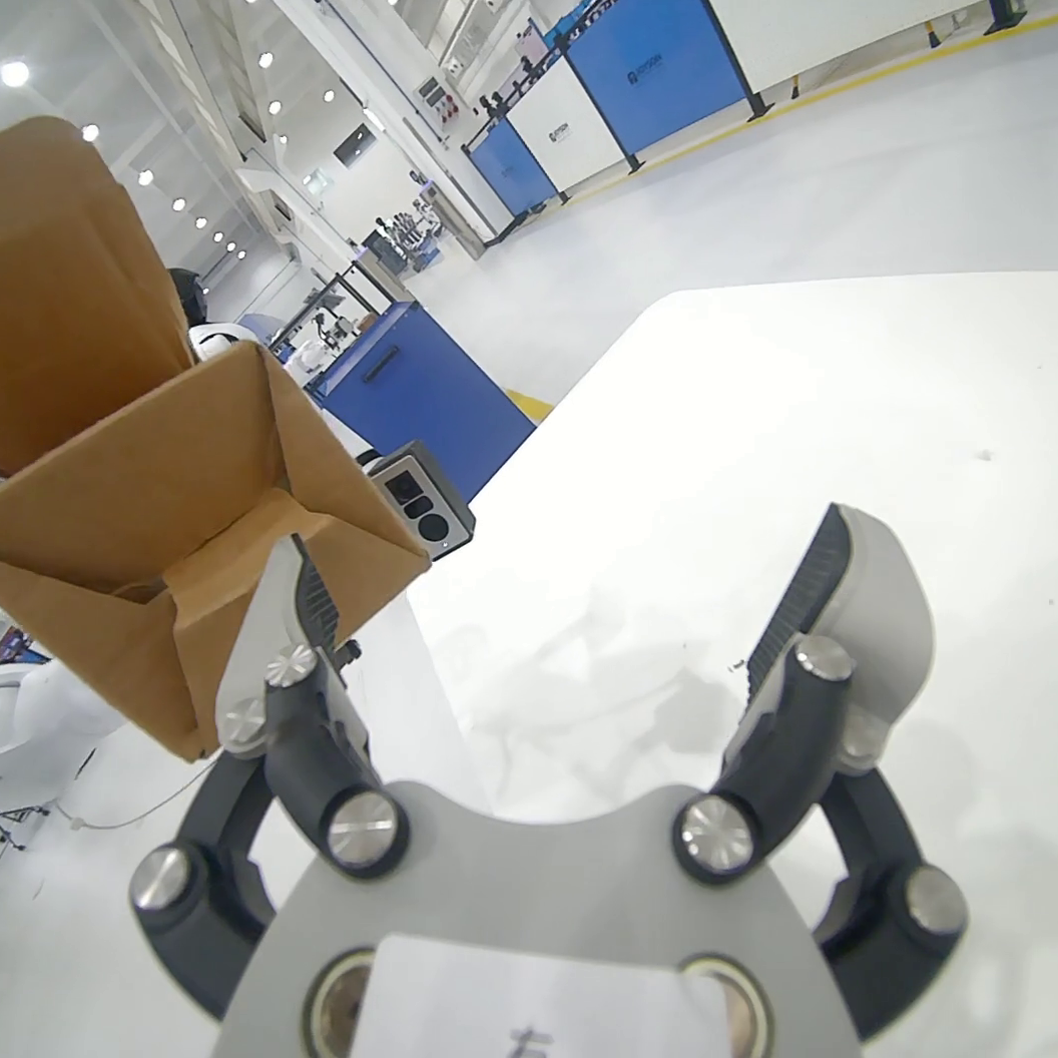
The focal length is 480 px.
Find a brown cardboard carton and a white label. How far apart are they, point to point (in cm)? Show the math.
Brown cardboard carton: pixel (125, 549), depth ≈ 11.6 cm
White label: pixel (433, 997), depth ≈ 4.3 cm
Gap across the image ≈ 10.2 cm
Depth gap = 11.6 − 4.3 = 7.3 cm
Straight-line distance = √(gap across the image² + depth gap²) = √(10.2² + 7.3²) = 12.5 cm
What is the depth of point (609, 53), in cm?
345.4
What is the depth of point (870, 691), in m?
0.074
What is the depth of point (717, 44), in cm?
291.5
